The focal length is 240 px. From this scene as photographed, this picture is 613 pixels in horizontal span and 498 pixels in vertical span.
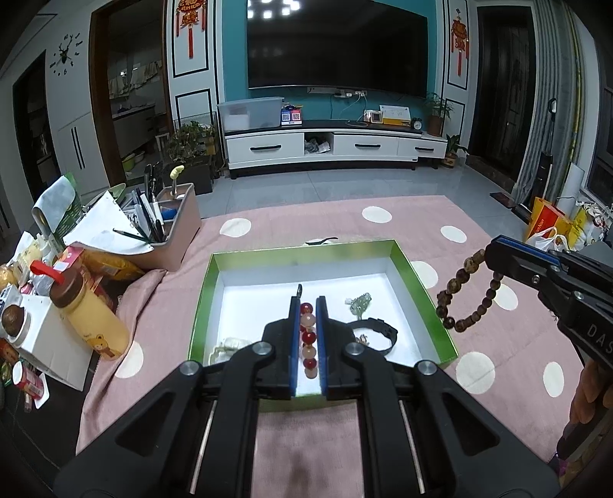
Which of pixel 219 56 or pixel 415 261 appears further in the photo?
pixel 219 56

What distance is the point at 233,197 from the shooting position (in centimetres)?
156.5

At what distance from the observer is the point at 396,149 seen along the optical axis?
6.091 feet

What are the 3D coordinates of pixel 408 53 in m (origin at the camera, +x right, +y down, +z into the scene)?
(0.945, -1.768, 1.500)

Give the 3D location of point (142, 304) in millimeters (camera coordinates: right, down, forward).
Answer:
(-269, 101, 307)

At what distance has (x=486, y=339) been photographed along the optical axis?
263mm

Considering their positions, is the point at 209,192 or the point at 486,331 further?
the point at 209,192

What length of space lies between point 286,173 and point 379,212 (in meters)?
1.453

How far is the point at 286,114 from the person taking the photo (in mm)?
1638

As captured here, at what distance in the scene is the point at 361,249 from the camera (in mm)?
344

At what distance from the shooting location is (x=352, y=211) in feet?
1.800

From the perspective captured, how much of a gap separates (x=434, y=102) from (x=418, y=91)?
0.711 feet

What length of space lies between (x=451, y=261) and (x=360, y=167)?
67.43 inches

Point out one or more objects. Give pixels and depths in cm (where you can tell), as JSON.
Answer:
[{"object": "pink dotted cloth", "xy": [478, 367], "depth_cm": 23.0}, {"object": "red-and-cream bead bracelet", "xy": [307, 338]}]

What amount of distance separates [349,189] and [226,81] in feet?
4.516

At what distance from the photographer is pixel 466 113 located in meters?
1.955

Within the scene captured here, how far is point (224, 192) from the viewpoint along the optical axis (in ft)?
5.354

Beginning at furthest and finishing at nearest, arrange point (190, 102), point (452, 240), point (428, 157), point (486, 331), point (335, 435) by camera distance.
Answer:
point (428, 157)
point (190, 102)
point (452, 240)
point (486, 331)
point (335, 435)
